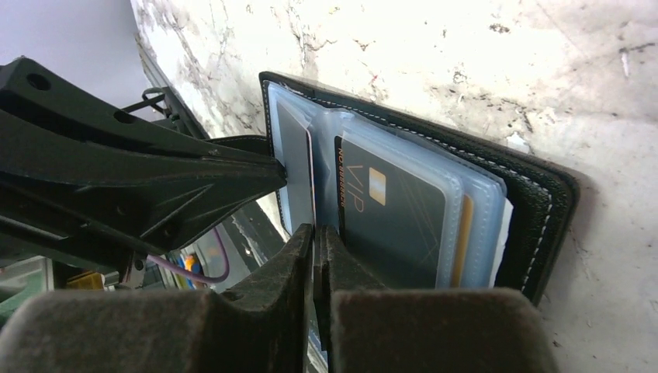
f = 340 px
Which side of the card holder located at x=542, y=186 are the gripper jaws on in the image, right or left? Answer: left
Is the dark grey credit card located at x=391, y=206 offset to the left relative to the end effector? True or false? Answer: false
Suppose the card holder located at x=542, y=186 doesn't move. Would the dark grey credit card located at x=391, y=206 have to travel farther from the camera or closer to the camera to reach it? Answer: closer
